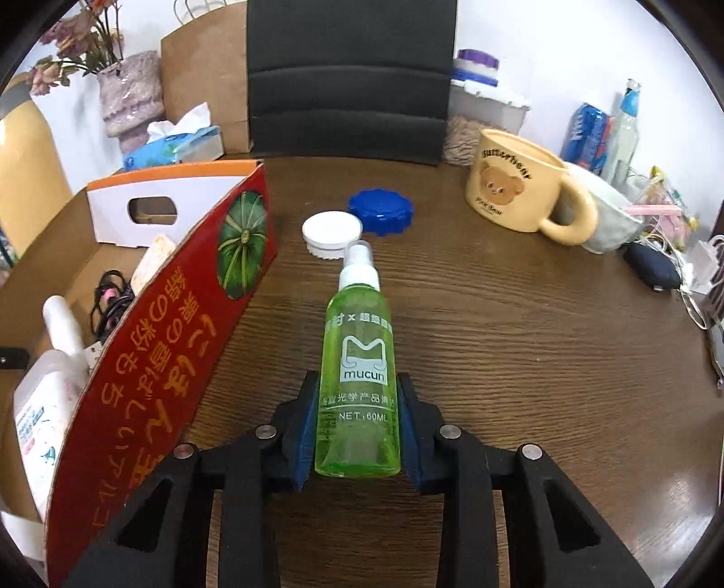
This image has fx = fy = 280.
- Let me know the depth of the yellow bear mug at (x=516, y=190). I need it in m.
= 0.199
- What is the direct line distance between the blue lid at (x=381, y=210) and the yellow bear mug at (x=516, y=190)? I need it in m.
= 0.124
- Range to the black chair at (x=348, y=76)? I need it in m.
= 0.241
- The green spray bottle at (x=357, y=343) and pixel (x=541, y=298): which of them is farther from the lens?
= pixel (x=541, y=298)
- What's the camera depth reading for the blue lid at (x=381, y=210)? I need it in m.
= 0.202
